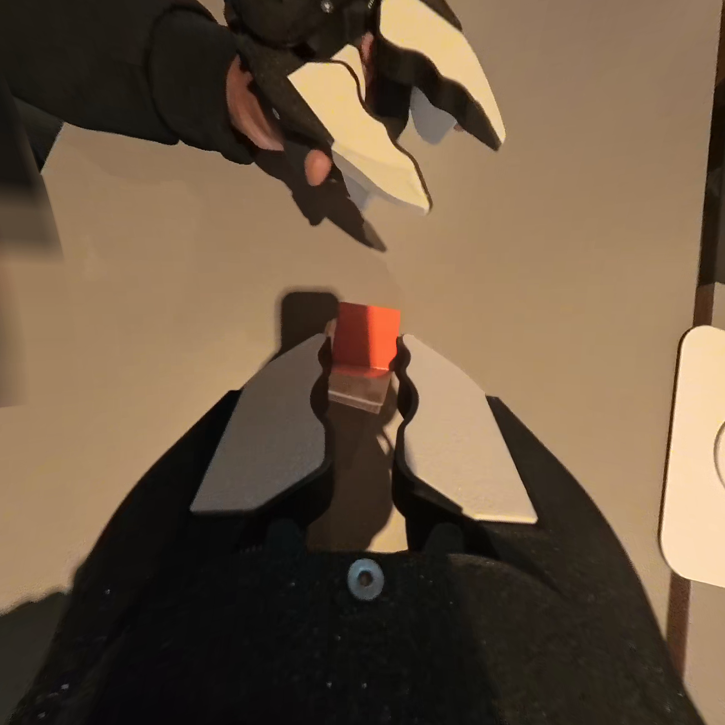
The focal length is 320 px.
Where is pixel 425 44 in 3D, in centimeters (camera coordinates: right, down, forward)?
(3.1, -15.6, 15.3)

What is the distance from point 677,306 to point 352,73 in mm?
355

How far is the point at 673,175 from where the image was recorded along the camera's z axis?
0.321 m

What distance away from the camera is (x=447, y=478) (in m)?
0.068

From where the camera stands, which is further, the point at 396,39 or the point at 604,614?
the point at 396,39

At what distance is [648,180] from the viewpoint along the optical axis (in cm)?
31.6

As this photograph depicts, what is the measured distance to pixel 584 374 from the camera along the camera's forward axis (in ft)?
0.930

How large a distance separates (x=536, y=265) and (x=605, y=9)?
31.0 centimetres

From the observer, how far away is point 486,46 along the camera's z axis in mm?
309

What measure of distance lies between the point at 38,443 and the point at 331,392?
0.756 feet

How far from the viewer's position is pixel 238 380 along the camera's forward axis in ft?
0.804

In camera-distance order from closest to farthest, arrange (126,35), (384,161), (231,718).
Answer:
(231,718) < (384,161) < (126,35)

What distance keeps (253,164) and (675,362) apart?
0.422 meters

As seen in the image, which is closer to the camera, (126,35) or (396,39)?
(396,39)

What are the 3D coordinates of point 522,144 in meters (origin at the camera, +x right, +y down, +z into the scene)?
(0.154, -0.211, 0.302)

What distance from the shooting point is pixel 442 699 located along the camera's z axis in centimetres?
3.9

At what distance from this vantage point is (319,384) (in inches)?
3.87

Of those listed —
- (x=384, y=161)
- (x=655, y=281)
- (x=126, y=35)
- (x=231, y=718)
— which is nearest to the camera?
(x=231, y=718)

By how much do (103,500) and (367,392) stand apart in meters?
0.218

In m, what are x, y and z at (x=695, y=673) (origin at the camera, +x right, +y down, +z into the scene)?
(0.275, 0.257, 0.265)

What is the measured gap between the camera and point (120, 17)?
203 mm

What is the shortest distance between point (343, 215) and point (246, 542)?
0.264 metres

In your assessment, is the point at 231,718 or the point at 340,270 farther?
the point at 340,270
